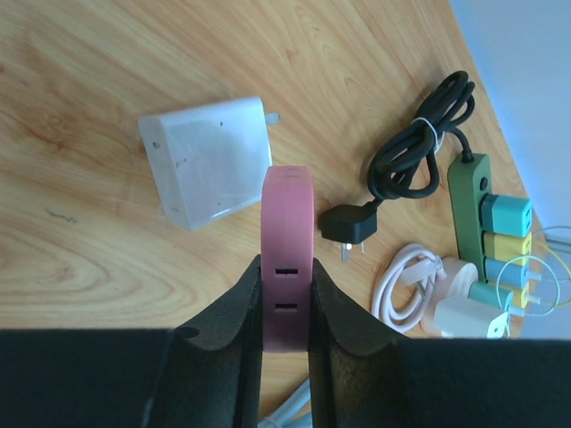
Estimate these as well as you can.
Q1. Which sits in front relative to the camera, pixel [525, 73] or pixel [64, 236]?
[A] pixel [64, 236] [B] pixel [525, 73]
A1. A

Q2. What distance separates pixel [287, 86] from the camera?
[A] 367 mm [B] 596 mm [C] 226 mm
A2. C

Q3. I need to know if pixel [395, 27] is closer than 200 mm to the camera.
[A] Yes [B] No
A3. B

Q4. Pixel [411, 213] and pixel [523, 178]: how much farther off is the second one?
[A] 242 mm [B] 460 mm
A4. A

